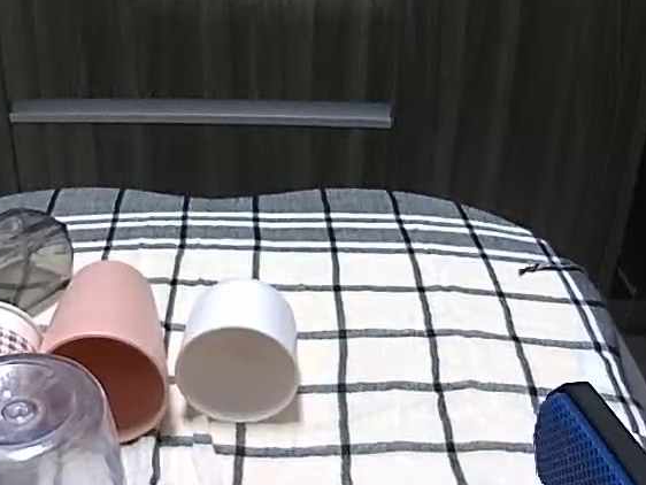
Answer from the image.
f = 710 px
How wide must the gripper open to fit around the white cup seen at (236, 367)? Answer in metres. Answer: 0.064 metres
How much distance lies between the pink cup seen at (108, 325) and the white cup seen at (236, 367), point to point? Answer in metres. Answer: 0.073 metres
